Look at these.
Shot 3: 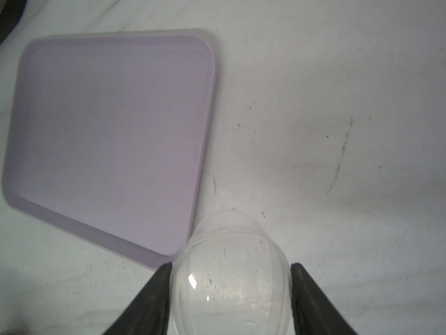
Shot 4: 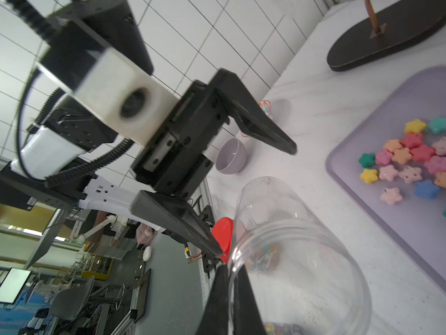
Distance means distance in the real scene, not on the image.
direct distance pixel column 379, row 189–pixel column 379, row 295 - 5.4 inches
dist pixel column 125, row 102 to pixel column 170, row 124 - 2.4 inches
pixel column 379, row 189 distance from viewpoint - 10.9 inches
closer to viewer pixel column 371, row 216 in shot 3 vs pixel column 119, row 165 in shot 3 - Pixel column 371, row 216 in shot 3
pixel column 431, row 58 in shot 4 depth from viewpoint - 11.7 inches
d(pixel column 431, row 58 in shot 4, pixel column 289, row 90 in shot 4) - 12.7 inches
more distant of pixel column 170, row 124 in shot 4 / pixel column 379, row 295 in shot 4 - Pixel column 379, row 295 in shot 4
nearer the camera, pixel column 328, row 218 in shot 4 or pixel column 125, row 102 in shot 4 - Pixel column 125, row 102 in shot 4
